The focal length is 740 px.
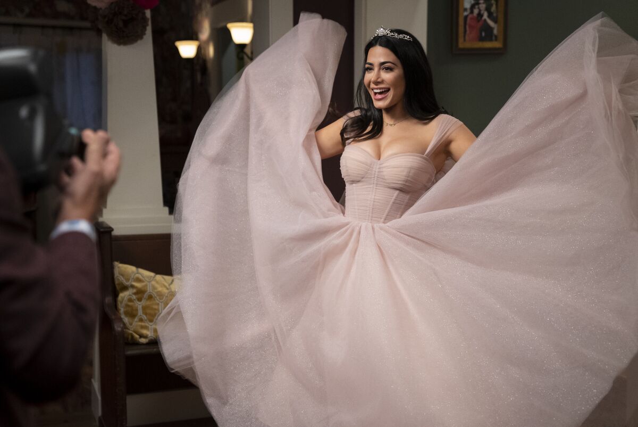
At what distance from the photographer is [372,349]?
232 centimetres

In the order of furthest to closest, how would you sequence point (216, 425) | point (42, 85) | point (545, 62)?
point (216, 425), point (545, 62), point (42, 85)

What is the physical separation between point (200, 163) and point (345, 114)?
2.15 feet

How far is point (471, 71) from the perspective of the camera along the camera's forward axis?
173 inches

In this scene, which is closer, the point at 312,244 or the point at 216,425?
the point at 312,244

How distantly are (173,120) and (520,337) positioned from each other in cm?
506

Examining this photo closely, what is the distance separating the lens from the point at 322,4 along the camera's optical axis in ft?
14.2

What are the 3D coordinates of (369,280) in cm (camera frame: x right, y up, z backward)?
(17, -23, -248)

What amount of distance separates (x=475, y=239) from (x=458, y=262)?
10cm

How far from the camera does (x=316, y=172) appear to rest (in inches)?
112

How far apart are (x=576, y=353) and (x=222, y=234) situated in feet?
4.34

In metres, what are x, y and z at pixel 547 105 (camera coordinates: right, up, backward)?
(0.80, 0.38, -2.58)

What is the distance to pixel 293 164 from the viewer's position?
2799 millimetres

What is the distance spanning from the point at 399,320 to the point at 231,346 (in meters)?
0.65

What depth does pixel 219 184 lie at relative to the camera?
113 inches

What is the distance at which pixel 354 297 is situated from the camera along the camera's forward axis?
245 cm

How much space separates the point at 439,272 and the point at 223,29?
6.12m

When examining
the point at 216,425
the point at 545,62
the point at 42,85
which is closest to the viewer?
the point at 42,85

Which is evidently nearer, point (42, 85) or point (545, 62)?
point (42, 85)

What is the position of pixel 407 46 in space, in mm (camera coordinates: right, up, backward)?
(347, 655, -2898)

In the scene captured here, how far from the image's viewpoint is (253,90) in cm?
297

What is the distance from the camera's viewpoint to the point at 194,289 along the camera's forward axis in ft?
8.96
